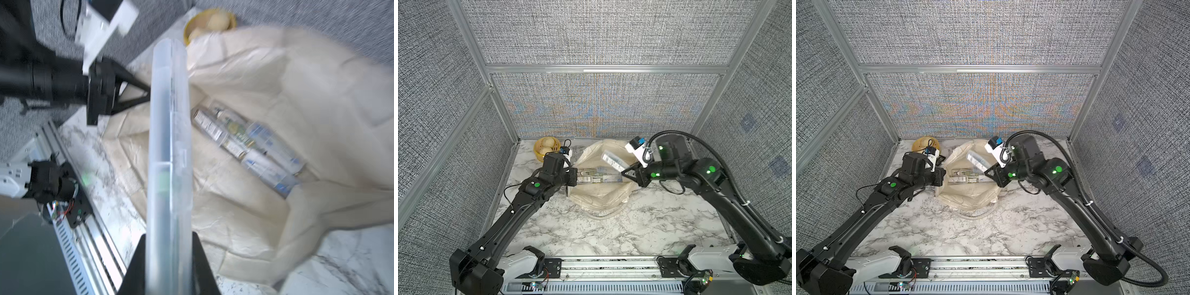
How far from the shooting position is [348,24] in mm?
470

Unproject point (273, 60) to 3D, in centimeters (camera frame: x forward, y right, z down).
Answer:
(22.4, 8.5, -9.4)

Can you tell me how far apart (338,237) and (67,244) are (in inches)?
24.21

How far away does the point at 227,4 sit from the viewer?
65.3 centimetres

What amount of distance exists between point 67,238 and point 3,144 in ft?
1.390

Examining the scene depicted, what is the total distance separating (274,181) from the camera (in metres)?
0.374

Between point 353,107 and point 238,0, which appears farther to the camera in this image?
point 238,0

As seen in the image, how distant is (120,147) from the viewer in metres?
0.283

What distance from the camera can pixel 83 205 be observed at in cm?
46.0

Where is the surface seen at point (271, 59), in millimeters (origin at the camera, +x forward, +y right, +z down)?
(223, 83, -96)

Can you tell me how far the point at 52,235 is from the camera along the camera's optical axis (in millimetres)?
449

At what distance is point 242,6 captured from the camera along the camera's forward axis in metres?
0.620

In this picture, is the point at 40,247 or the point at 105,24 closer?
the point at 105,24

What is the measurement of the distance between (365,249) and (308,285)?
0.119 m

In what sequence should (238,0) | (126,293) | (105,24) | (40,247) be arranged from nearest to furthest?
(126,293)
(105,24)
(40,247)
(238,0)

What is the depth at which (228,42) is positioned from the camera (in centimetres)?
23.3

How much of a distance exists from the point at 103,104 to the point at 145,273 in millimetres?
210

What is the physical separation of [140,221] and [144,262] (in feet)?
1.307

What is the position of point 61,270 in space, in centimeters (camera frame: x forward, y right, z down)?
(41.5, -34.5, 29.2)

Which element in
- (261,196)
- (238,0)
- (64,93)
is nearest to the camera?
(64,93)

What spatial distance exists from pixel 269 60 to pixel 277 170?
0.212 m

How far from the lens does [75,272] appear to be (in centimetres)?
41.0

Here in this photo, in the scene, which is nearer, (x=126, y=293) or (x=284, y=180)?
(x=126, y=293)
